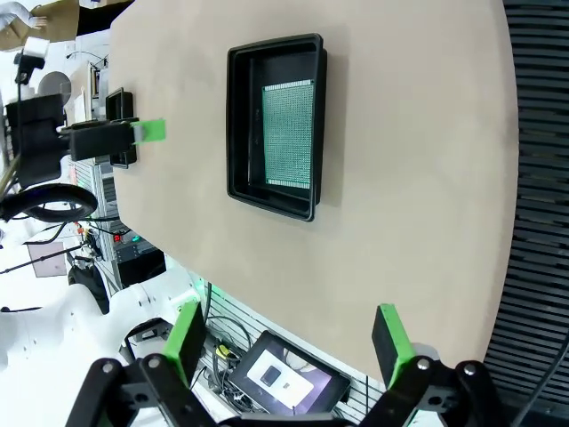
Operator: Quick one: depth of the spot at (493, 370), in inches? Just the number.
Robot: 8.8
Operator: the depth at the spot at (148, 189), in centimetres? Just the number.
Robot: 67.0
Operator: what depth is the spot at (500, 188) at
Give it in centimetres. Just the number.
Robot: 21.6
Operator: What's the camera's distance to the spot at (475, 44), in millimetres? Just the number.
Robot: 196
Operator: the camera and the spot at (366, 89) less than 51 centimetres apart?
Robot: yes
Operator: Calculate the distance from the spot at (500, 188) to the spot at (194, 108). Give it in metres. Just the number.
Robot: 0.439
